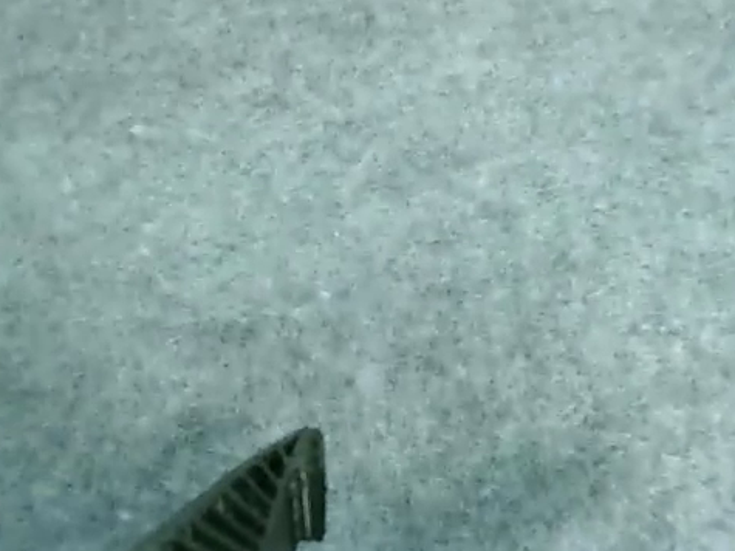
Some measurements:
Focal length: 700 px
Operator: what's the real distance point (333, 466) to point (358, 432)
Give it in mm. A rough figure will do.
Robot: 9mm
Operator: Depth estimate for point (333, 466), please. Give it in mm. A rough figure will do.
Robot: 152mm
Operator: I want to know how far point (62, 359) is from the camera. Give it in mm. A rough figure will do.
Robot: 165mm
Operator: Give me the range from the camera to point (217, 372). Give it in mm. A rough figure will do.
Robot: 162mm
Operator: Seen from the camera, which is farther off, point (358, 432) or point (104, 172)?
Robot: point (104, 172)
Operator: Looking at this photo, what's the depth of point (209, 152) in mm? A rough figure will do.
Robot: 187mm
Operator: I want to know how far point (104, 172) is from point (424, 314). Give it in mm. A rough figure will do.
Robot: 92mm
